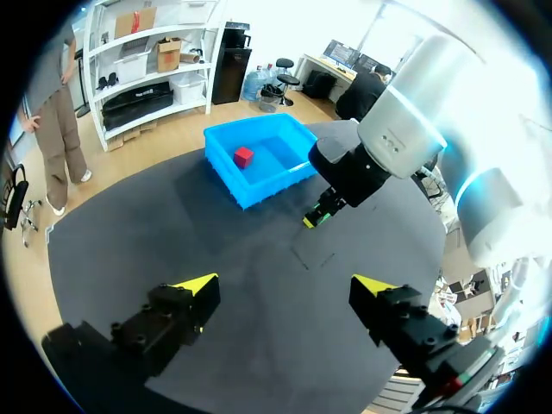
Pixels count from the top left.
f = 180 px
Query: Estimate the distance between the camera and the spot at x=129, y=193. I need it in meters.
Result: 0.254 m
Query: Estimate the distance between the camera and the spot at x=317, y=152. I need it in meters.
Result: 0.245 m
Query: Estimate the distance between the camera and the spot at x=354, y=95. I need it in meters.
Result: 1.491 m
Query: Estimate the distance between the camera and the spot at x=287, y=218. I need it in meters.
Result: 0.340 m
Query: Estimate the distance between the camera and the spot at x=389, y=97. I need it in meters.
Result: 0.139 m
